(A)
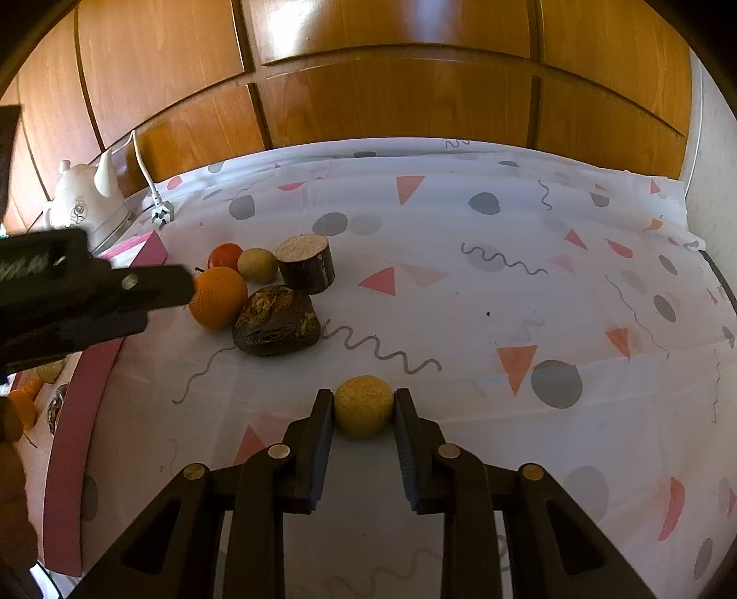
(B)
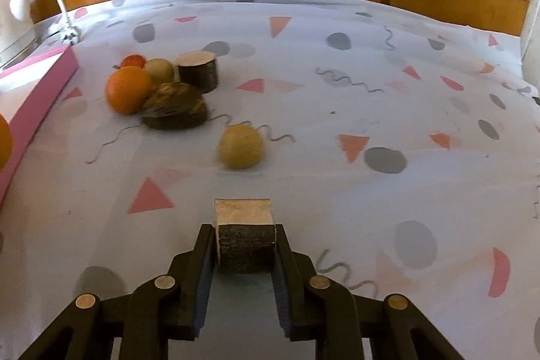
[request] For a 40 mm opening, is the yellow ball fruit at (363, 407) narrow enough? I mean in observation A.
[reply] yes
